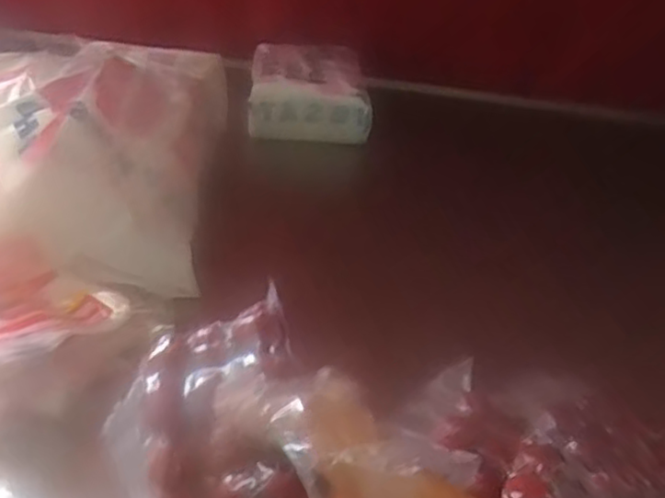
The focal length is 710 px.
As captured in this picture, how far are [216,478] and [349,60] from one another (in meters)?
0.827

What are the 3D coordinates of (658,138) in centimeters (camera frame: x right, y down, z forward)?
(28.8, -9.8, 64.2)

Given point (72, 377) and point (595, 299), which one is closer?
point (72, 377)

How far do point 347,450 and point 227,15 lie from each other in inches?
38.58

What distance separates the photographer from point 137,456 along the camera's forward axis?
43.9cm

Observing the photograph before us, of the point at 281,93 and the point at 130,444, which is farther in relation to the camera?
the point at 281,93

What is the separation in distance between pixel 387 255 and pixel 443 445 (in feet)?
1.708

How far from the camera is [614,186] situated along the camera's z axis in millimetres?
692

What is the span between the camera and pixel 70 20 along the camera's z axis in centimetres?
125.0

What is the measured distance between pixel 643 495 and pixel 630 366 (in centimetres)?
23.1

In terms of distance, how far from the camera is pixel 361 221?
1.065 metres

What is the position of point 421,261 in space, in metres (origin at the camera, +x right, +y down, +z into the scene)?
(0.127, 0.018, 1.013)

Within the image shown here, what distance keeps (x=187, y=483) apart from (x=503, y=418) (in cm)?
28.9

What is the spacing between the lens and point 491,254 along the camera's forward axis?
3.008 feet

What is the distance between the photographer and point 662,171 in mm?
614

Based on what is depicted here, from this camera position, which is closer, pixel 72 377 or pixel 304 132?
pixel 72 377

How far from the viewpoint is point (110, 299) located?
666 millimetres

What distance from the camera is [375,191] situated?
1041 mm

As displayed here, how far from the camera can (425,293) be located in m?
1.018

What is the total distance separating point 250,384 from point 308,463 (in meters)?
0.062

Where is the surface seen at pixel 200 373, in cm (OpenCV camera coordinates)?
(-8.1, 7.6, 42.8)

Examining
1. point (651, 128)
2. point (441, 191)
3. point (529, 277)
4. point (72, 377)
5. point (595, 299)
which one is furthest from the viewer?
point (441, 191)

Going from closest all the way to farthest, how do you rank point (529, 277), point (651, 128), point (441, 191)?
point (651, 128)
point (529, 277)
point (441, 191)
